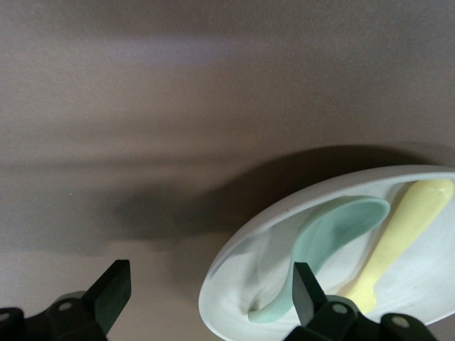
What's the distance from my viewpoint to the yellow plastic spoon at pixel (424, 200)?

14.6 centimetres

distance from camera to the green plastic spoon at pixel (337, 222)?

15.1 centimetres

